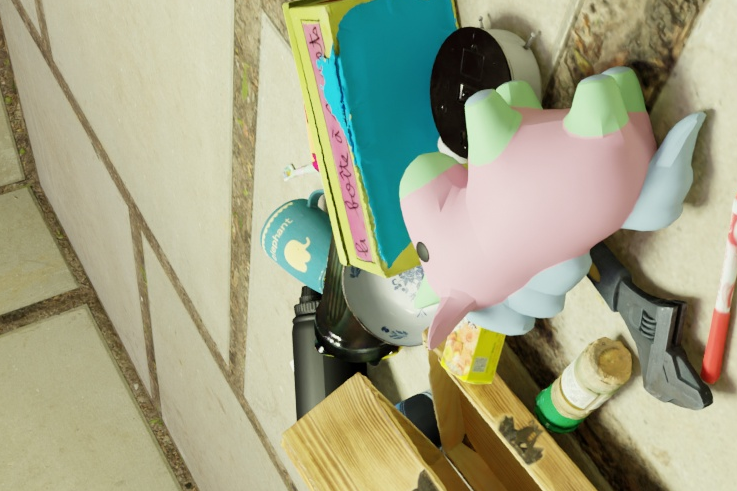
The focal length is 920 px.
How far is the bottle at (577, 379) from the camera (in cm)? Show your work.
Edges: (544, 426), (625, 345)
True size ≈ 9.1 cm
Size in pixels = sqrt((625 - 544)^2 + (426 - 345)^2) = 115 px
Depth = focal length * true size / size in pixels = 920 * 9.1 / 115 = 72.8 cm
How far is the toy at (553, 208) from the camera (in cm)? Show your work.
Edges: (398, 189), (690, 189)
True size ≈ 19.2 cm
Size in pixels = 690 - 398 = 292 px
Depth = focal length * true size / size in pixels = 920 * 19.2 / 292 = 60.5 cm
